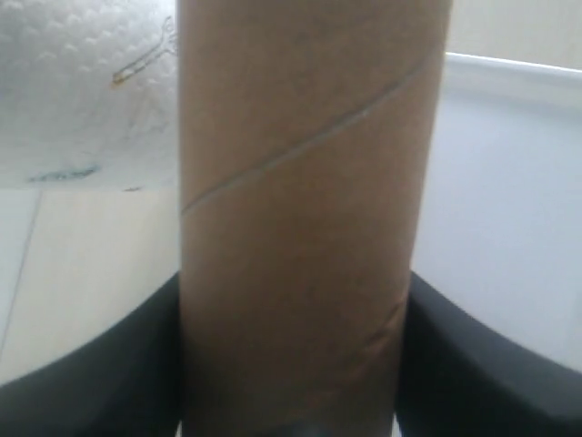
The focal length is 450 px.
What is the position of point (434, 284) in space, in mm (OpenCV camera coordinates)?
(86, 51, 267)

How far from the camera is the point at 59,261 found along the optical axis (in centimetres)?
35.2

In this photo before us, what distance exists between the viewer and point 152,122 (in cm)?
14.7

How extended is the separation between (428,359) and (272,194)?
0.044 metres

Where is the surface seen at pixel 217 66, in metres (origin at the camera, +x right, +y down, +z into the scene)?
(-0.012, -0.022, 0.074)

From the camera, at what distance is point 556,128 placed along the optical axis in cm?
25.3

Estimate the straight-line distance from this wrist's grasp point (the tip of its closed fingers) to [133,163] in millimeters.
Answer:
78

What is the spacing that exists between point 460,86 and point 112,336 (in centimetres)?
24.6

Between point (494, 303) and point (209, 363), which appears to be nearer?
point (209, 363)

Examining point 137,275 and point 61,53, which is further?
point 137,275

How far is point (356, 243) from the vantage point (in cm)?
7.9

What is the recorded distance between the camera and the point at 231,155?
0.076 metres

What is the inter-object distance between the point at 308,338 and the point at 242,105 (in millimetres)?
43

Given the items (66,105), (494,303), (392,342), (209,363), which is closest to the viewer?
(209,363)

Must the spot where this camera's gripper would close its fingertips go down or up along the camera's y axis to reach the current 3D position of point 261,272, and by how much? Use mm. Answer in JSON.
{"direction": "up", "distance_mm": 19}

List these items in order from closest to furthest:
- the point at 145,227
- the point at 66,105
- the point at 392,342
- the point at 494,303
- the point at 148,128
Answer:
the point at 392,342 < the point at 66,105 < the point at 148,128 < the point at 494,303 < the point at 145,227

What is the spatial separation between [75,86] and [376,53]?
0.261ft

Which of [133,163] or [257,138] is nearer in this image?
[257,138]

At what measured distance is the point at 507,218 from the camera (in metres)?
0.258

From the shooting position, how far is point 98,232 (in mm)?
343

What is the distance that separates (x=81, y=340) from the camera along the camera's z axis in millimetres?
343

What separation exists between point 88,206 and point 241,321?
0.300 m

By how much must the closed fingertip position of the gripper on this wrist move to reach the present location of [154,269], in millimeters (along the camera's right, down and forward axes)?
(-100, 20, 207)

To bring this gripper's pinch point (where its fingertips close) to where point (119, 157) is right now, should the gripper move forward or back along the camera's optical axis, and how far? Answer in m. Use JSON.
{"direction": "forward", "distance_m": 0.025}

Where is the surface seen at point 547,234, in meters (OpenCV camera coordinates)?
(0.144, 0.020, 0.252)

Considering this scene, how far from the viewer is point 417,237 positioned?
0.891ft

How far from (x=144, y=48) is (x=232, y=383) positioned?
0.347 ft
